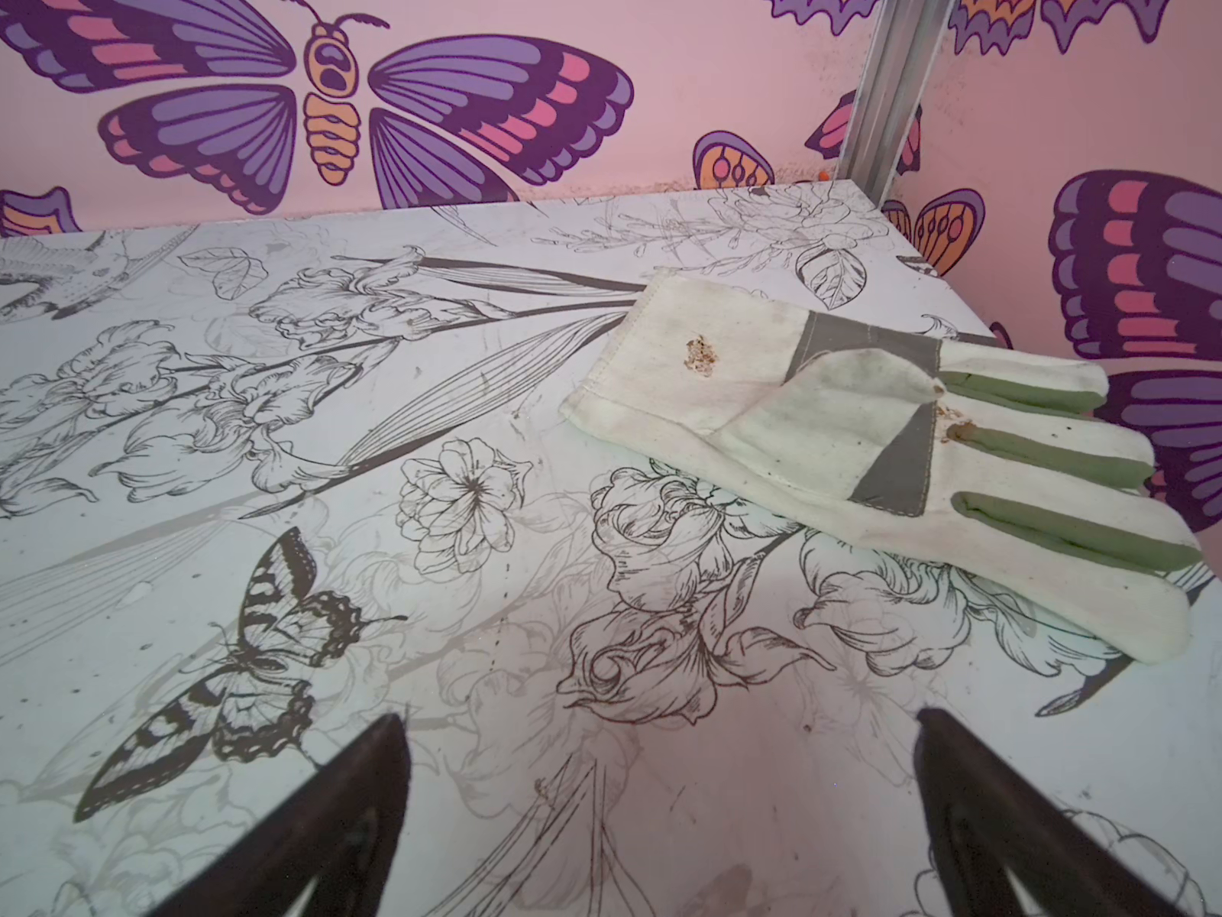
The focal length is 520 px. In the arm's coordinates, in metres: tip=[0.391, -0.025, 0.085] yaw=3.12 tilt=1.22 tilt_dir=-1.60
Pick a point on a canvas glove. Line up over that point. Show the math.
Canvas glove: pixel (853, 445)
Spot straight below the gripper: (658, 823)
Error right in the image ≈ 0.075 m
Error up in the image ≈ 0.111 m
Image right, in the arm's axes = (cos(yaw), sin(yaw)) = (cos(3.12), sin(3.12)) = (-1.000, 0.022)
Image up, in the arm's axes = (-sin(yaw), cos(yaw)) = (-0.022, -1.000)
Move = error right * image right + error up * image up = 0.075 * (-1.000, 0.022) + 0.111 * (-0.022, -1.000) = (-0.077, -0.109) m
Target = tip + move = (0.391, -0.025) + (-0.077, -0.109) = (0.314, -0.134) m
Length of the move = sqrt((-0.077)^2 + (-0.109)^2) = 0.133 m
Already lined up (within 0.02 m)? 0.133 >= 0.02, so no
